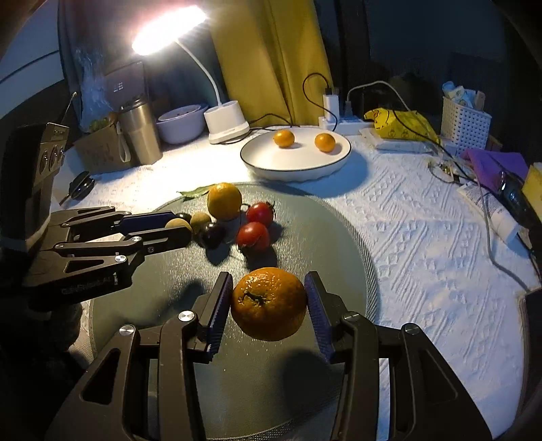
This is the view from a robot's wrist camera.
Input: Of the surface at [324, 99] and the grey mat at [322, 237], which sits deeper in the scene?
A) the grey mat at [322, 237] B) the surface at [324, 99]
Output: B
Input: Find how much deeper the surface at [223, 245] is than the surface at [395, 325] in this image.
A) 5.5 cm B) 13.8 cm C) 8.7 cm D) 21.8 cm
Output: C
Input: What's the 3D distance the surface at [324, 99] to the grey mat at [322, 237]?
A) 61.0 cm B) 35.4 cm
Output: B
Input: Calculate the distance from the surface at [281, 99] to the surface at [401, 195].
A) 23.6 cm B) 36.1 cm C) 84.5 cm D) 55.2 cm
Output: B
